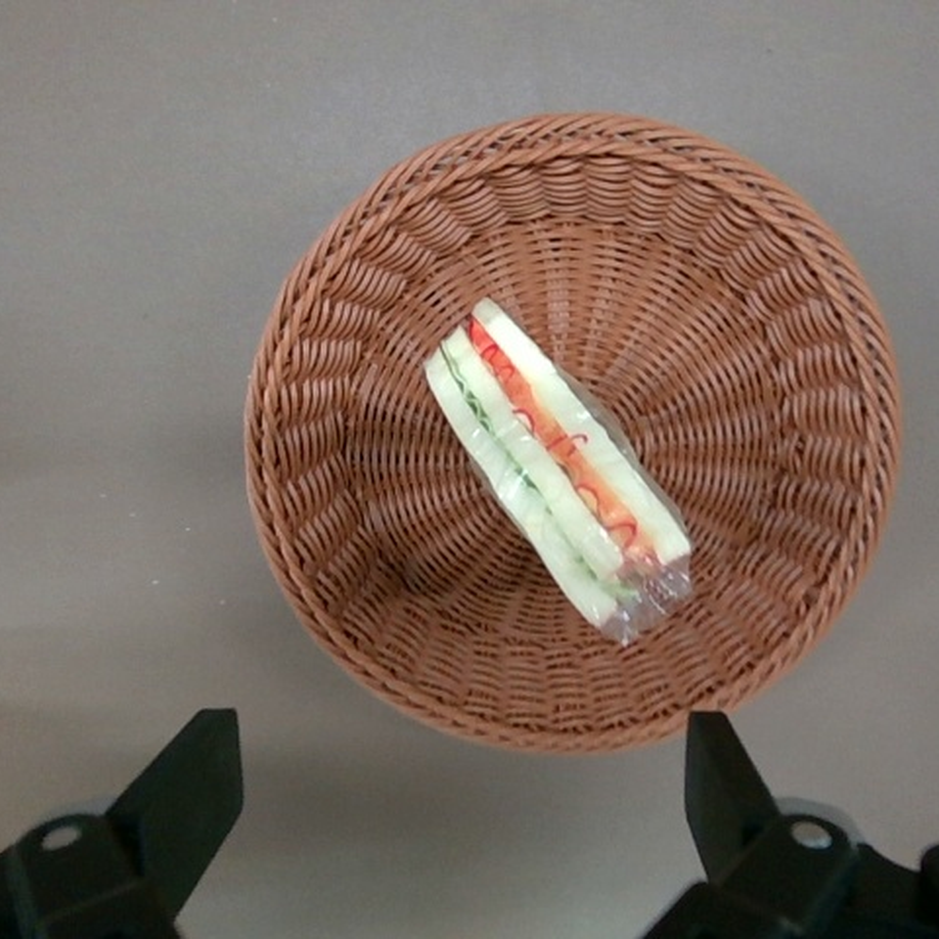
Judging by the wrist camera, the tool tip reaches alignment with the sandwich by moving up.
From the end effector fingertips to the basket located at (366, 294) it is twenty-three centimetres.
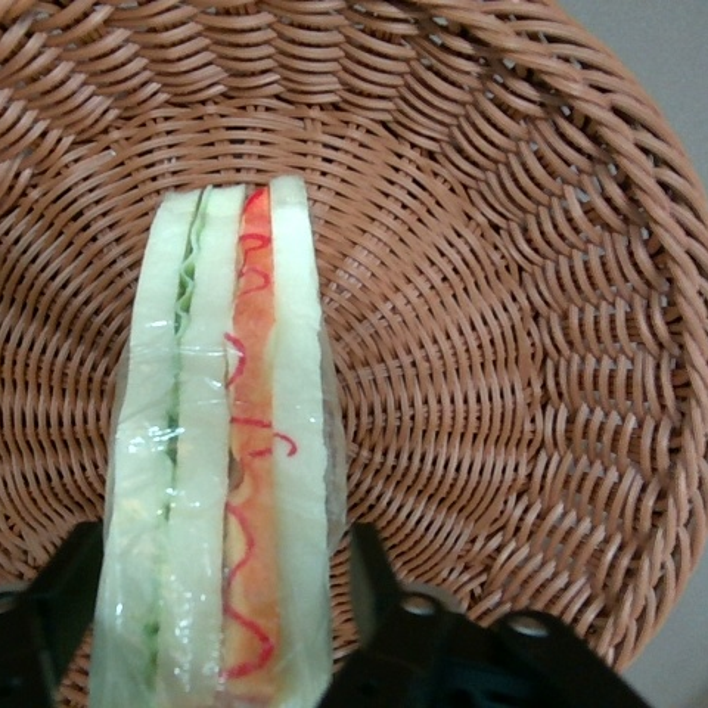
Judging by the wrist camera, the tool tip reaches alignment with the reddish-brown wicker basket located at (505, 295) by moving up.
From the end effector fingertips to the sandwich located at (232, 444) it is five centimetres.
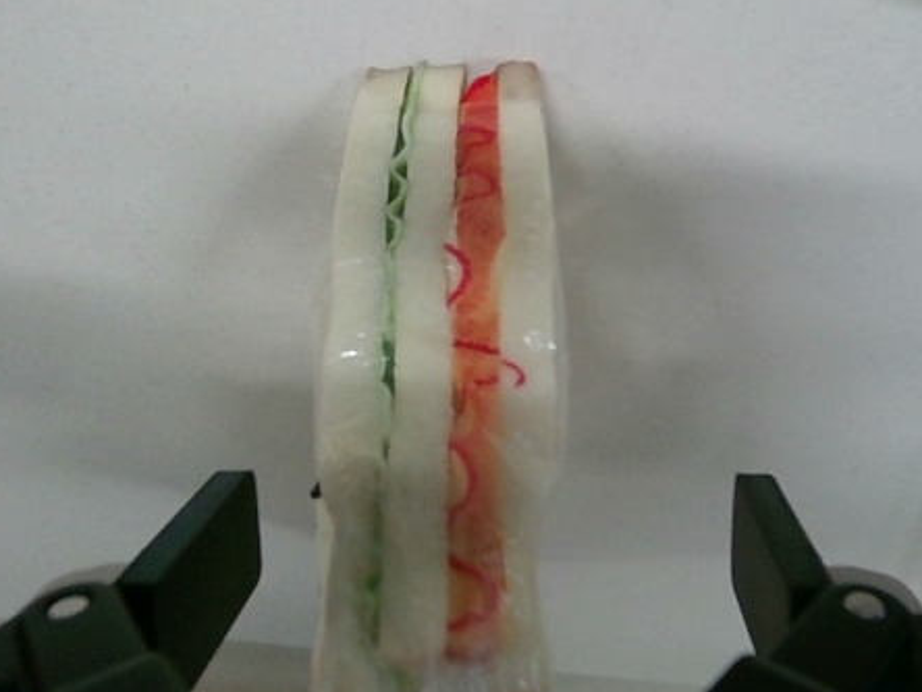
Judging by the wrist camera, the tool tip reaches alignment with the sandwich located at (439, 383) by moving up.
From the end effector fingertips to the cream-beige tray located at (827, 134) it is fourteen centimetres.
